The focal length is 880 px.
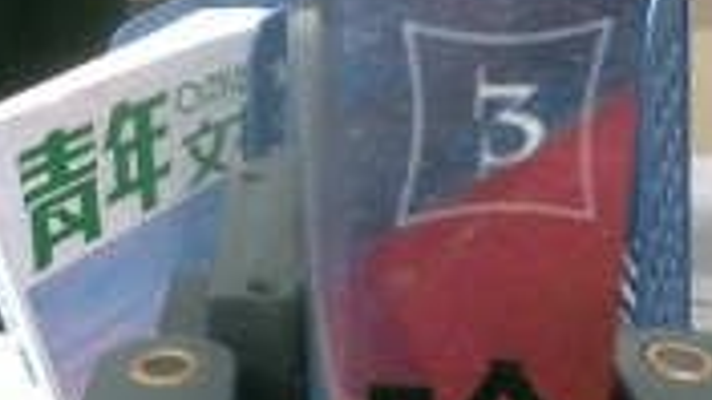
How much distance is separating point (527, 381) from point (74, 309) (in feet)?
1.157

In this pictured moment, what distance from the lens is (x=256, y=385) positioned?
0.079 metres

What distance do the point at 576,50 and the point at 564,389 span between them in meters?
0.024

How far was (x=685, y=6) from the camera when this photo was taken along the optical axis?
1.239 feet

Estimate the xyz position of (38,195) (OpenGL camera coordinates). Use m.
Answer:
(-0.135, 0.002, -0.365)

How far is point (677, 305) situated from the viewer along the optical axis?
402 millimetres

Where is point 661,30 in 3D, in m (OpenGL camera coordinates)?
(0.113, 0.063, -0.331)

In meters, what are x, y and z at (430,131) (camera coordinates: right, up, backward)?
(0.005, 0.004, -0.057)

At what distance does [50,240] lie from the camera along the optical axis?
1.220 feet

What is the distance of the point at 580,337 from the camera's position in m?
0.063

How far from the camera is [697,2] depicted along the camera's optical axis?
1.463 meters

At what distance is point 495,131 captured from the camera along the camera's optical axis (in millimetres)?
58

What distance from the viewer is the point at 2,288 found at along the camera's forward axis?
36.3cm

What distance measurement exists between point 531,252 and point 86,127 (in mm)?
345

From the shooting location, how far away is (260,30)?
391mm
